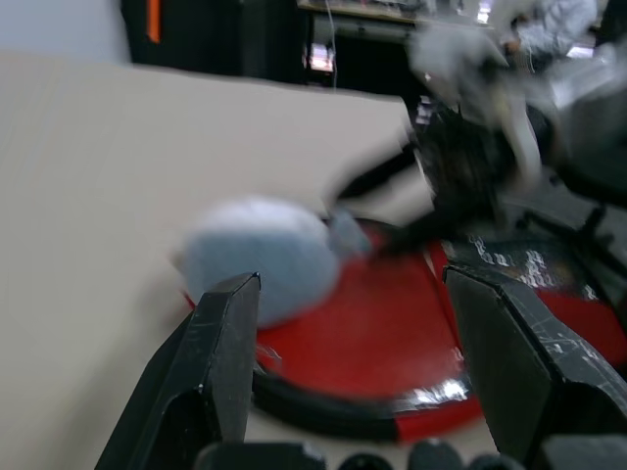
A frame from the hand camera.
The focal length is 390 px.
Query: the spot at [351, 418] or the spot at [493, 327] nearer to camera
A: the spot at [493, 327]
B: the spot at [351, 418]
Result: A
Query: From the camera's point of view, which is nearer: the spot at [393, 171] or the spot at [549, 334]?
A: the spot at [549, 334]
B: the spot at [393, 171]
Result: A
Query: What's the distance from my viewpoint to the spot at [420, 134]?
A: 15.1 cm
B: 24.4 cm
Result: B
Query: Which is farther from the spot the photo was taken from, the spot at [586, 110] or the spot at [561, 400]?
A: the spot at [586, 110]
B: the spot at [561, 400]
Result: A
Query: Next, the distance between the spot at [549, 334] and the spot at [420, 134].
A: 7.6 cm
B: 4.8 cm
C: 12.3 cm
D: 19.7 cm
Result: D
